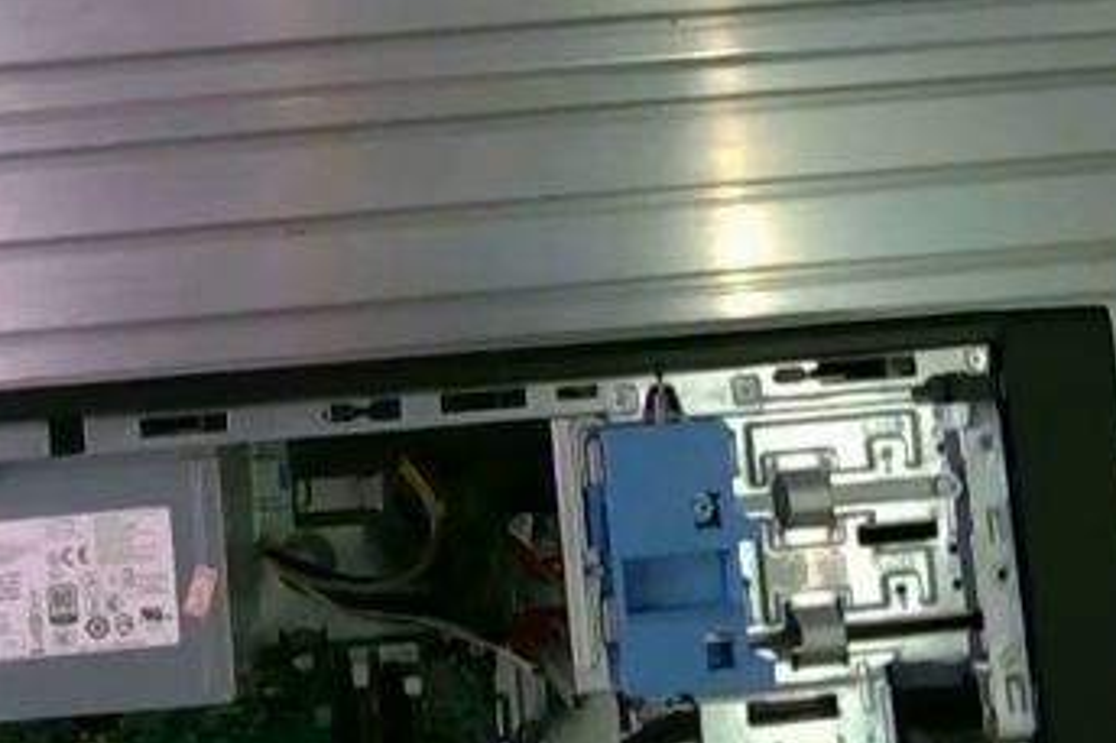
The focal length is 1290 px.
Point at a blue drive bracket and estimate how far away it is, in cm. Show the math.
Position in the image: (666, 523)
Edges: (654, 425), (696, 695)
Span in pixels = sqrt((696 - 654)^2 + (695 - 425)^2) = 273 px
True span ≈ 8.2 cm
Depth = focal length * true span / span in pixels = 1290 * 8.2 / 273 = 38.7 cm
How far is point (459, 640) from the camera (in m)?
0.54
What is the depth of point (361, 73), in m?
0.58
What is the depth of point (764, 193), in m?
0.58
